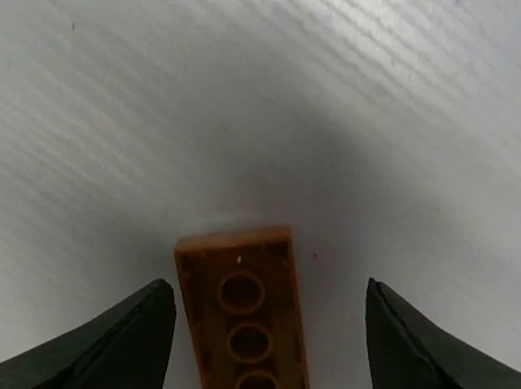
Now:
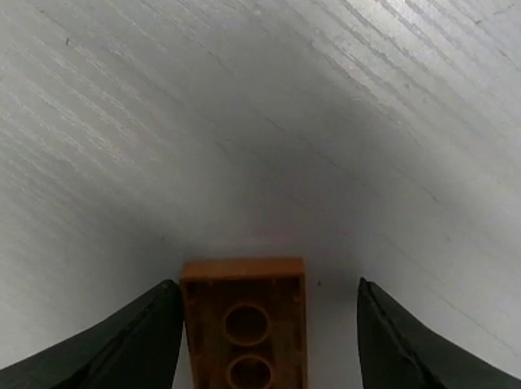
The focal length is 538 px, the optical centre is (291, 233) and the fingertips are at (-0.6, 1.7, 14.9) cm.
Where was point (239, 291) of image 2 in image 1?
[231, 260]
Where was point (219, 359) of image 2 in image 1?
[218, 329]
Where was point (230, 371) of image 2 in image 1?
[230, 341]
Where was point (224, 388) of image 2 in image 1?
[226, 358]
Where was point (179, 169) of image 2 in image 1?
[179, 147]
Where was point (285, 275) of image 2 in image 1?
[273, 240]
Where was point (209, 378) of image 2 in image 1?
[211, 348]
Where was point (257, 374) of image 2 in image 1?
[256, 342]
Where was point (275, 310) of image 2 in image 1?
[267, 277]
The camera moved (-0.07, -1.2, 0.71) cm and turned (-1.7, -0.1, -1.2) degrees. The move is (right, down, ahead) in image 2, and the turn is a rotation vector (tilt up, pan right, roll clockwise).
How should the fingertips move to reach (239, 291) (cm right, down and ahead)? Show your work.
In image 1: (231, 260)
Lens distortion: small
With the camera's turn undone = (231, 260) rotated by (1.7, 0.1, 1.2) degrees = (232, 243)
Disparity in y = 243 - 291 = -48 px
Pixels from centre = 243 - 233 = 10 px
Depth = (focal length * move down - pixels from centre * move ahead) / disparity = (538 * (-1.2) - 10 * 0.71) / (-48) = (-645.6 - 7.1) / (-48) = -652.7 / (-48) = 13.6 cm
Right of the camera = (x - centre x) * depth / focal length = (239 - 291) * 13.6 / 538 = -1.3 cm
Down from the camera = (y - centre y) * depth / focal length = (291 - 233) * 13.6 / 538 = 1.5 cm
Offset = (right, down, depth) - fingertips = (-1.3, 1.5, 13.6) - (-0.6, 1.7, 14.9) = (-0.7, -0.2, -1.3) cm
Would closing now pinch that exact spot? maybe
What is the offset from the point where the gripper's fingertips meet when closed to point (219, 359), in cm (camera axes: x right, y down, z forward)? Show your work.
In image 1: (218, 329)
Lens distortion: small
With the camera's turn undone = (218, 329) rotated by (1.7, 0.1, 1.2) degrees = (217, 311)
Disparity in y = 311 - 359 = -48 px
Pixels from centre = 311 - 233 = 78 px
Depth = (focal length * move down - pixels from centre * move ahead) / disparity = (538 * (-1.2) - 78 * 0.71) / (-48) = (-645.6 - 55.38) / (-48) = -700.98 / (-48) = 14.6 cm
Right of the camera = (x - centre x) * depth / focal length = (219 - 291) * 14.6 / 538 = -2.0 cm
Down from the camera = (y - centre y) * depth / focal length = (359 - 233) * 14.6 / 538 = 3.4 cm
Offset = (right, down, depth) - fingertips = (-2.0, 3.4, 14.6) - (-0.6, 1.7, 14.9) = (-1.4, 1.7, -0.3) cm
Would closing now pinch that exact spot? yes
